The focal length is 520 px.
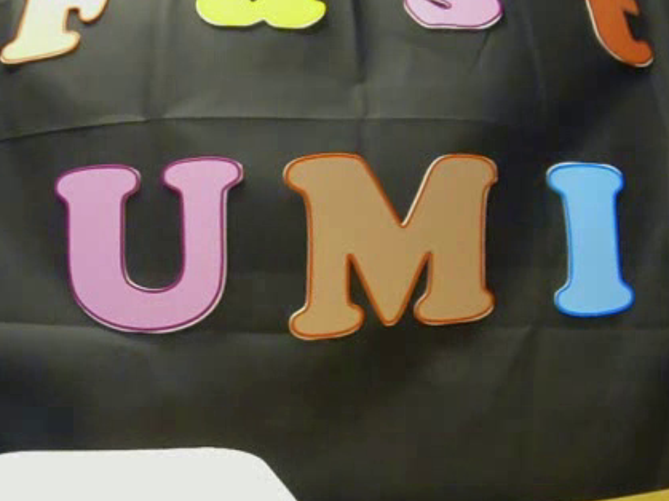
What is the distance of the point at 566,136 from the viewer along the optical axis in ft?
2.56

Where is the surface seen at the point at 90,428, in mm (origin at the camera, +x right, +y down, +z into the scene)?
(-381, 322, 687)

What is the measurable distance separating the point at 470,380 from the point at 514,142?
1.414 feet

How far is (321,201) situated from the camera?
0.73 m

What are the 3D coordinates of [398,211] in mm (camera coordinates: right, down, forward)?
(97, -67, 752)

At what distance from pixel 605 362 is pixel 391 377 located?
363 millimetres

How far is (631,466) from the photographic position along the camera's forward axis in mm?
701

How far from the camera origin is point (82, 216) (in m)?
0.70

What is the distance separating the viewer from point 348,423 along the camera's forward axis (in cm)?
72.8

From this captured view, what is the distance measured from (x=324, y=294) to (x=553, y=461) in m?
0.51

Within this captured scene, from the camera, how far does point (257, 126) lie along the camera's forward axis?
29.20 inches

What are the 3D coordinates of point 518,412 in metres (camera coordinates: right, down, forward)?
(0.310, 0.285, 0.748)

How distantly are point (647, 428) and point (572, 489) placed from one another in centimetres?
17.6

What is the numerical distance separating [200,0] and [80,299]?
611 mm

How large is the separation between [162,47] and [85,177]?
28.2 cm

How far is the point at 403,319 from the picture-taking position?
74.7cm

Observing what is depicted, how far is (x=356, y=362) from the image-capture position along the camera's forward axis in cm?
73.4

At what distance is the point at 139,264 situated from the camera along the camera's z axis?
0.71m
